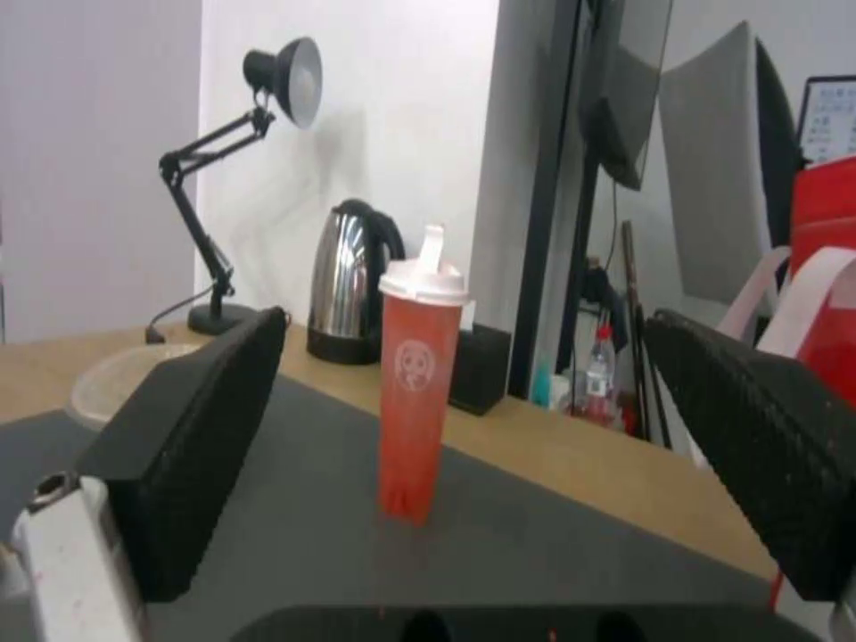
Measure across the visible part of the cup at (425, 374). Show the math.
Real size ≈ 6.8 cm
Edge pixels: (380, 374), (451, 375)
Apparent size = sqrt((451 - 380)^2 + (375 - 374)^2) = 71 px
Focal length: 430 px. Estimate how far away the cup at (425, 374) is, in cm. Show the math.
Depth = focal length * real size / apparent size = 430 * 6.8 / 71 = 41.2 cm
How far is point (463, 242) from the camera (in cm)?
86.2
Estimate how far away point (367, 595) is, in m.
0.346
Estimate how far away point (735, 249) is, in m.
1.518
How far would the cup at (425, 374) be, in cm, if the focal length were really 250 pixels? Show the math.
Depth = focal length * real size / apparent size = 250 * 6.8 / 71 = 23.9 cm
